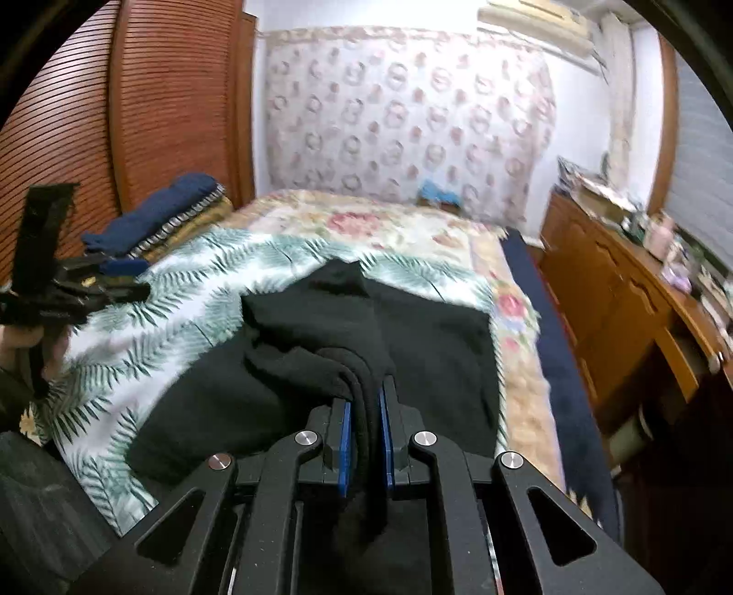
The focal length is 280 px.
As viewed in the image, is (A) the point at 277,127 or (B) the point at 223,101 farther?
(A) the point at 277,127

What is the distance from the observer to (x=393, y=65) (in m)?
1.556

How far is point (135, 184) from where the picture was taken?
0.744 metres

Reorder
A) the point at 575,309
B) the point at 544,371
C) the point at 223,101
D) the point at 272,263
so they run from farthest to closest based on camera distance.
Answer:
the point at 575,309 > the point at 223,101 > the point at 544,371 > the point at 272,263

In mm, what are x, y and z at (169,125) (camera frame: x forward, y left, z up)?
(794, 778, 733)

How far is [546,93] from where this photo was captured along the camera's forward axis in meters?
1.346

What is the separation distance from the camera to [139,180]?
2.483ft

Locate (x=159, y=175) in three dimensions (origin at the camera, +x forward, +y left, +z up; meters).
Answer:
(0.851, 0.805, 0.525)

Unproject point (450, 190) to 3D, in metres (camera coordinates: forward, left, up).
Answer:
(2.009, -0.653, 0.894)

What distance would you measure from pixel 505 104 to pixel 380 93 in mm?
916

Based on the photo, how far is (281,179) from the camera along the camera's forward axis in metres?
2.308

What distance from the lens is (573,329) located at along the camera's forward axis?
1351 mm

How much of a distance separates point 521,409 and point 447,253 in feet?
2.684

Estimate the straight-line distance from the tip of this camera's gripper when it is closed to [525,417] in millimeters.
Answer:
502

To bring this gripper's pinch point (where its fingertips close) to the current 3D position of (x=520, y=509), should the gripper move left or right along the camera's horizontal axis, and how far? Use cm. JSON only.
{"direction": "right", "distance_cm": 3.7}

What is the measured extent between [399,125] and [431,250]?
4.204 ft

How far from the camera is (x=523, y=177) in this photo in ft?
5.852

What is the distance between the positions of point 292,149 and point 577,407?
2504 mm

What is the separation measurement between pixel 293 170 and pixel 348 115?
2.201 ft

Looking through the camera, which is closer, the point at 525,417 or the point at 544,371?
the point at 525,417

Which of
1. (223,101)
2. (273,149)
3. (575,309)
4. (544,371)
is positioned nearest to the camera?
(544,371)

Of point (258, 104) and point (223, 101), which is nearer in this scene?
point (223, 101)

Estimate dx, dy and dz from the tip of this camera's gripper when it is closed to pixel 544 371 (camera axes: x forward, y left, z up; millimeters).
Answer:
(474, -439, -116)

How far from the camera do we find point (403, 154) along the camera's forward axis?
1.957 meters

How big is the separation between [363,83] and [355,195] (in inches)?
36.87

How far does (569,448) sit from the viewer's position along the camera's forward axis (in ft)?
1.390

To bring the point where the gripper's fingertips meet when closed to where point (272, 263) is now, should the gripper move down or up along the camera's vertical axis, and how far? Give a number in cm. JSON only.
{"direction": "up", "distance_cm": 10.0}
